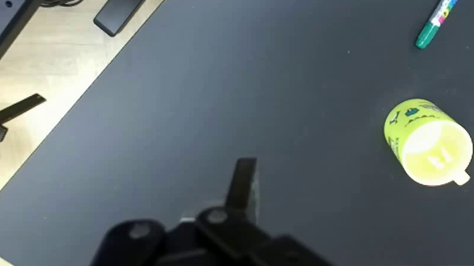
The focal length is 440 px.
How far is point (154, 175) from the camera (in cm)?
62.5
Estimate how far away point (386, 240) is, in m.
0.689
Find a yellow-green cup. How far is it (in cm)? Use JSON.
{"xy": [429, 141], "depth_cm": 60.1}
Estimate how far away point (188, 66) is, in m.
0.572
